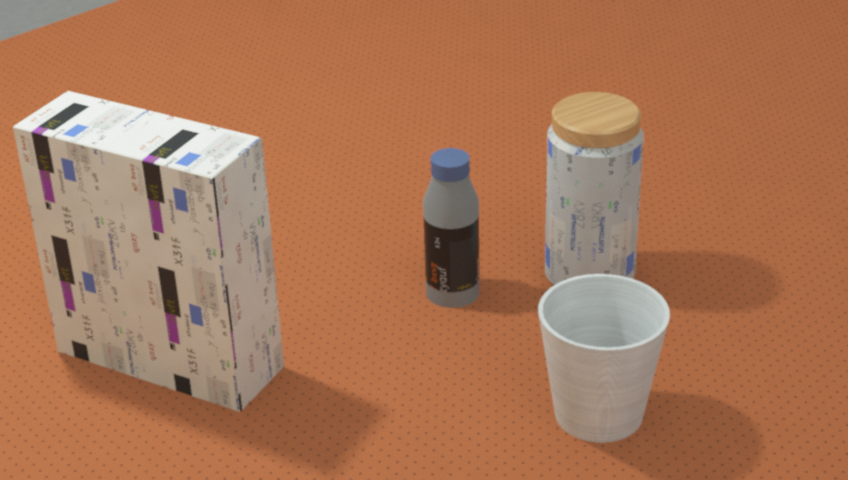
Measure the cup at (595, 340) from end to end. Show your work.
Physical size ≈ 11.7 cm
Edge pixels: (571, 434), (613, 275)
Size in the image = √((613 - 571)² + (434 - 275)²) = 164 px
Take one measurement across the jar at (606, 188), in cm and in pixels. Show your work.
Physical size ≈ 7.1 cm
Edge pixels: (547, 187), (639, 189)
Size in the image = √((639 - 547)² + (189 - 187)²) = 92 px
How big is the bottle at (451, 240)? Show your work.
Physical size ≈ 13.1 cm
Edge pixels: (450, 148), (452, 307)
Size in the image = √((452 - 450)² + (307 - 148)²) = 159 px
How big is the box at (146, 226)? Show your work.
Physical size ≈ 21.0 cm
Edge pixels: (135, 107), (162, 385)
Size in the image = √((162 - 135)² + (385 - 107)²) = 279 px
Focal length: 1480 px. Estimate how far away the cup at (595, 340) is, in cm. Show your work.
Distance from the camera = focal length × physical size / size in the image = 1480 × 11.7 / 164 = 105.6 cm
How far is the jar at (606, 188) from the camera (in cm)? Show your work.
Distance from the camera = focal length × physical size / size in the image = 1480 × 7.1 / 92 = 114.2 cm
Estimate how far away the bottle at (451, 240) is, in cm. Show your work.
Distance from the camera = focal length × physical size / size in the image = 1480 × 13.1 / 159 = 121.9 cm
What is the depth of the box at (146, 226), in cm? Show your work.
Distance from the camera = focal length × physical size / size in the image = 1480 × 21.0 / 279 = 111.4 cm
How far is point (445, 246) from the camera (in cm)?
115.4
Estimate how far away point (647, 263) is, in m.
1.232
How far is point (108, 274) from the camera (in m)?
1.073
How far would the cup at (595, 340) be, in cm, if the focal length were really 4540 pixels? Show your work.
Distance from the camera = focal length × physical size / size in the image = 4540 × 11.7 / 164 = 323.9 cm
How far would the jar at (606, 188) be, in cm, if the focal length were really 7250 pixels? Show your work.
Distance from the camera = focal length × physical size / size in the image = 7250 × 7.1 / 92 = 559.5 cm
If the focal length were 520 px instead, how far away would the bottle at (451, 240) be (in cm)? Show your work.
Distance from the camera = focal length × physical size / size in the image = 520 × 13.1 / 159 = 42.8 cm
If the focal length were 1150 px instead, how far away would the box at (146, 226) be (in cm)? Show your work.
Distance from the camera = focal length × physical size / size in the image = 1150 × 21.0 / 279 = 86.6 cm
